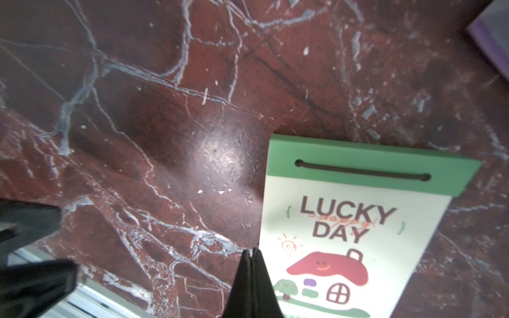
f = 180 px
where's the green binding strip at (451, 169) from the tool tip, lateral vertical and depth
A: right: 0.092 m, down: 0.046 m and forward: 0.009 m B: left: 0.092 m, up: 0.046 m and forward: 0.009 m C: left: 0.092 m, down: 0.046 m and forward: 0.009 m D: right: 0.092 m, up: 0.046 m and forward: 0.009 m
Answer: D: right: 0.092 m, up: 0.046 m and forward: 0.009 m
